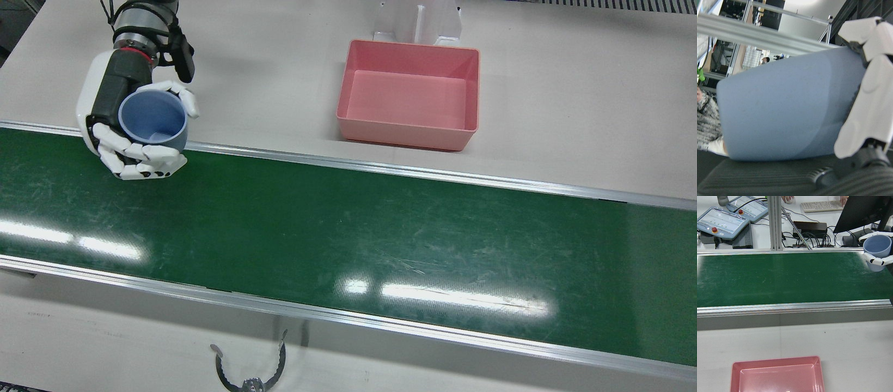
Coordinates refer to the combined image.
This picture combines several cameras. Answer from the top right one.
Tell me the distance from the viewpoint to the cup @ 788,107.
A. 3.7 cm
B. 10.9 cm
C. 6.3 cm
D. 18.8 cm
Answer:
D.
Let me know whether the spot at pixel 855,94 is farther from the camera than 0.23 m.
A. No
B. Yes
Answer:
A.
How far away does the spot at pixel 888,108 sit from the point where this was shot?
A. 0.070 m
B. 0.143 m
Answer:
B.
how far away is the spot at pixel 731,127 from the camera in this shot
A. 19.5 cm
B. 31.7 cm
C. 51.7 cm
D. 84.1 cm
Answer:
A.
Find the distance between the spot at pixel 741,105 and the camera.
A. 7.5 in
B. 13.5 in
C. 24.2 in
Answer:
A.
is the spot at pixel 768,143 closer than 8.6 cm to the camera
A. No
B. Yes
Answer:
A.
